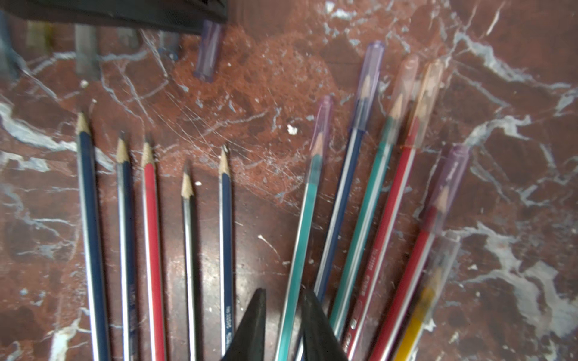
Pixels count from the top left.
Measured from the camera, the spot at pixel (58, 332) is 12.8 cm away.
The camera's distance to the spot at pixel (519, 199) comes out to 11.2 cm.
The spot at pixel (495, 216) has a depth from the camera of 11.3 cm.
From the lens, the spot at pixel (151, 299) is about 11.7 cm away.
